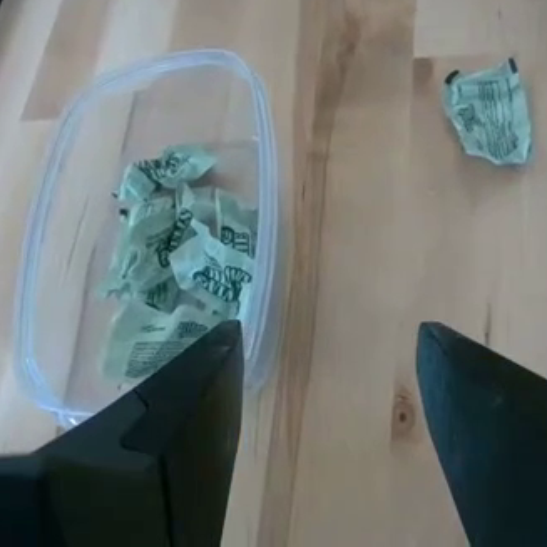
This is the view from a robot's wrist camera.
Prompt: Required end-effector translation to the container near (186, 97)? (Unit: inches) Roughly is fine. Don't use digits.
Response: two inches to the left, one inch up and seven inches forward

